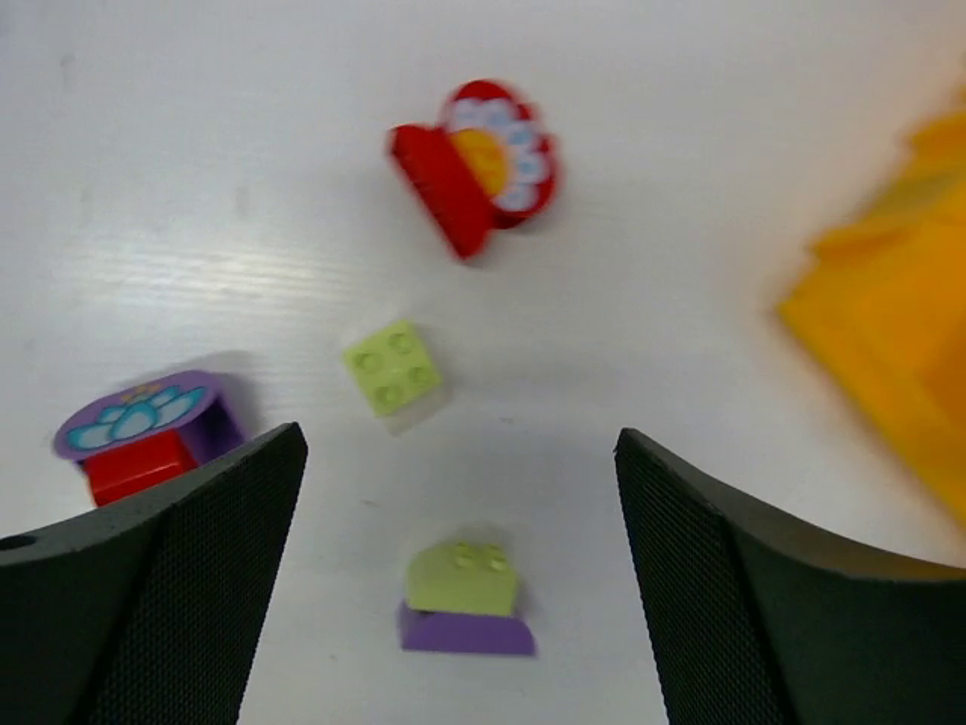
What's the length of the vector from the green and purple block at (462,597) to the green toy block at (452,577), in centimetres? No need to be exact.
1cm
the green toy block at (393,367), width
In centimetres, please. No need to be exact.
3cm
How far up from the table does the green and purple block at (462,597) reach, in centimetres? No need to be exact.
3cm
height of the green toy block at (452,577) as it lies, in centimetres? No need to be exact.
3cm
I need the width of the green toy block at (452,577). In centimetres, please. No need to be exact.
3cm
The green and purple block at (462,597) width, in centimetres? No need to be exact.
5cm
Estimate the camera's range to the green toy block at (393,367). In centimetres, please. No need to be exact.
25cm
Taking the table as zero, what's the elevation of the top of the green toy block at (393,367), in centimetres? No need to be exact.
4cm
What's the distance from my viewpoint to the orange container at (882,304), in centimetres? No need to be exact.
34cm
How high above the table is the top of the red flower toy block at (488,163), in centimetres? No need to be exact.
3cm
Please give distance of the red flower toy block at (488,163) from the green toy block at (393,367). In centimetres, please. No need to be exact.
10cm
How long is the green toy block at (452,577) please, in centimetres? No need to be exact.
5cm
